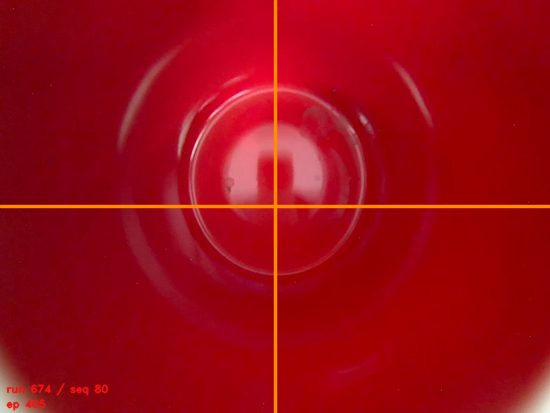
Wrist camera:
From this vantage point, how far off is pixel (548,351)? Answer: 39 mm
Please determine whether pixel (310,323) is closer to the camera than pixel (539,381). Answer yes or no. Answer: No
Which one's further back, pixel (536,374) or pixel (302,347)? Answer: Pixel (302,347)
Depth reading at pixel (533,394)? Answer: 41 mm
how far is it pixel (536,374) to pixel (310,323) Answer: 45 mm
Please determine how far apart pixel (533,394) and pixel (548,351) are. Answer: 9 mm
